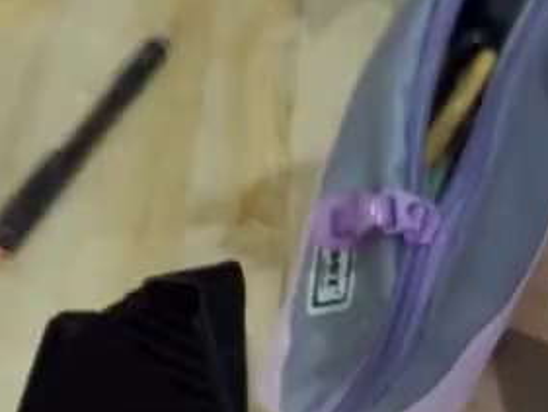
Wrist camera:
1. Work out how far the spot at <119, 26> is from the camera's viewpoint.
14.6 inches from the camera.
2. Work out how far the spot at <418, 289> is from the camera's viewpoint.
7.9 inches from the camera.
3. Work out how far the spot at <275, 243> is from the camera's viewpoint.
12.1 inches from the camera.
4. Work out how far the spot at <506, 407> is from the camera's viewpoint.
10.6 inches from the camera.
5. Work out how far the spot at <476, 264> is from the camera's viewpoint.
9.1 inches from the camera.
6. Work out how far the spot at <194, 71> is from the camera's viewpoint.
13.9 inches from the camera.
